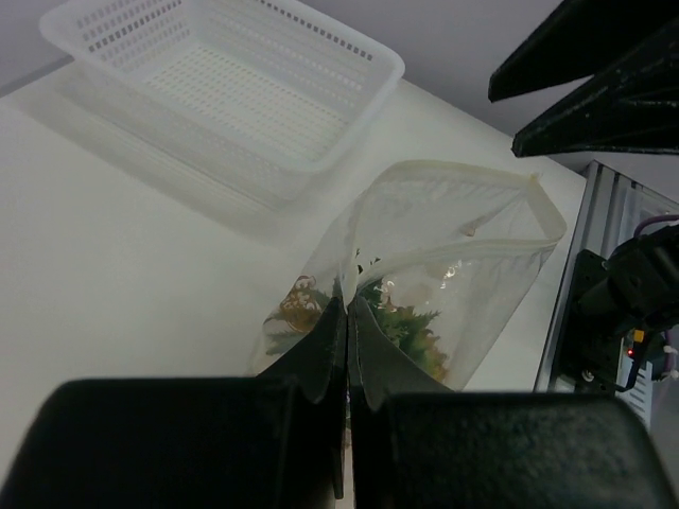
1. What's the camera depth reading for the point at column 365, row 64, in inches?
22.0 inches
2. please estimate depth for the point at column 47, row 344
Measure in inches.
14.3 inches
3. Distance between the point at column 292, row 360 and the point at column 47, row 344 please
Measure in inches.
14.8 inches
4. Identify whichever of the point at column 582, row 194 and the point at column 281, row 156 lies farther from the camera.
the point at column 582, row 194
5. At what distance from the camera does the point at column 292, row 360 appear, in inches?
3.5 inches
